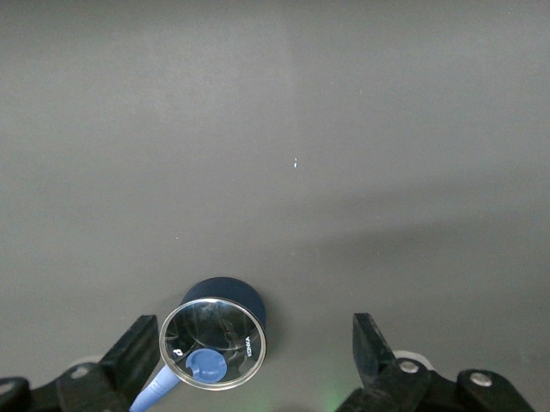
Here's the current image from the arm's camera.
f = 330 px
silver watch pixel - not in this picture
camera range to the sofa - not in view
